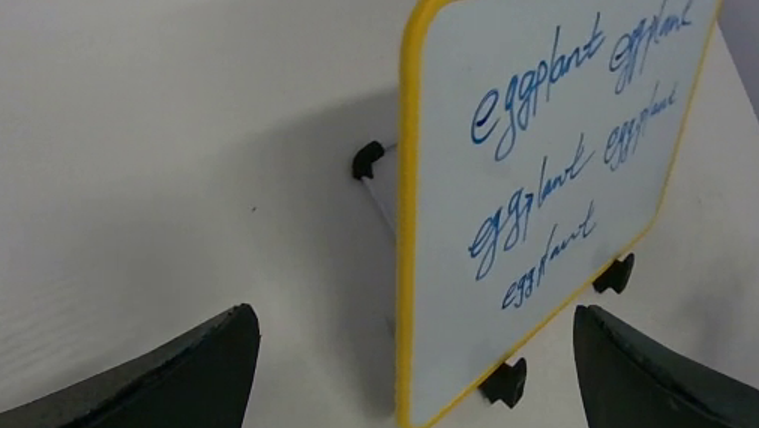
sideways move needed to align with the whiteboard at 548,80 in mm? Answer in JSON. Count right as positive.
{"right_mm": 51}
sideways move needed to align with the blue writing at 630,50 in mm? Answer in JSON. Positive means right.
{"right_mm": 103}
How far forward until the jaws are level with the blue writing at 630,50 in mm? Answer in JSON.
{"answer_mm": 195}
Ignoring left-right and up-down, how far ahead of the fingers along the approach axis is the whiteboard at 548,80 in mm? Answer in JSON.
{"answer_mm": 138}
